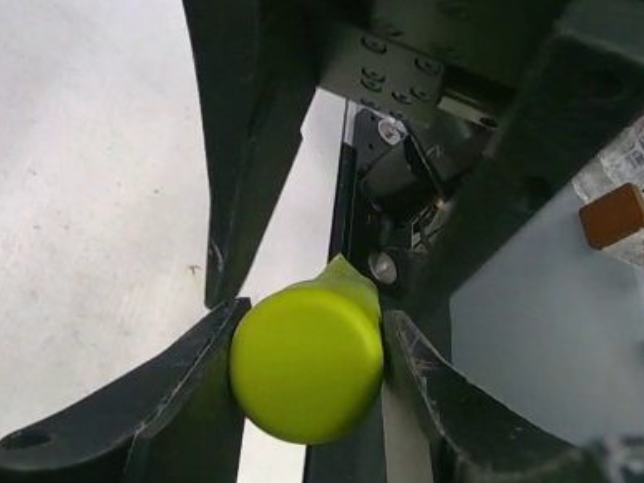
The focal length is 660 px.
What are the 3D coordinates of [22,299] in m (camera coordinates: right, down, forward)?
(-0.166, 0.032, 0.363)

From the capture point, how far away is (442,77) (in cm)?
16.6

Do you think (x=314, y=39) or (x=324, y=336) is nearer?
(x=324, y=336)

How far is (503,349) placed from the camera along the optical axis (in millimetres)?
622

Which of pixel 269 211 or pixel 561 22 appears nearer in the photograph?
pixel 561 22

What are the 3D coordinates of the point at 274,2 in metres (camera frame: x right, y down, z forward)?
(-0.010, -0.052, 0.141)

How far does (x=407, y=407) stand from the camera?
0.303ft

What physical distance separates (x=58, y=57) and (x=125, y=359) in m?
0.219

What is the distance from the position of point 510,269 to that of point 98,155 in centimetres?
44.4

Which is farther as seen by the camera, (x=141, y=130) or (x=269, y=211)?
(x=141, y=130)

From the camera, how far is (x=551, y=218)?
81.2 cm

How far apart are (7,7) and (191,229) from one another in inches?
7.72

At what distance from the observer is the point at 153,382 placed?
96 mm

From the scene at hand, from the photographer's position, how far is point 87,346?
14.72 inches

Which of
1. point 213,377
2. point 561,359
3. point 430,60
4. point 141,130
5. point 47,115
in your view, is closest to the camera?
point 213,377

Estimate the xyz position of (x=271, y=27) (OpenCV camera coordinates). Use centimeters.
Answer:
(-1.1, -4.7, 14.5)

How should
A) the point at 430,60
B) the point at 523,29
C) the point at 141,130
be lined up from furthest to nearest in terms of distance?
1. the point at 141,130
2. the point at 430,60
3. the point at 523,29

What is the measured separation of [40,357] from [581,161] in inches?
12.33

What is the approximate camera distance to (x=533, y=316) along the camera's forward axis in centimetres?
68.2

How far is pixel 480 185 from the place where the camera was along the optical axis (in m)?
0.146

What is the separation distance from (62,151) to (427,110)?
1.007ft

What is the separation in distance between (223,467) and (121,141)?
1.234 feet

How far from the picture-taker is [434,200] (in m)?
0.568
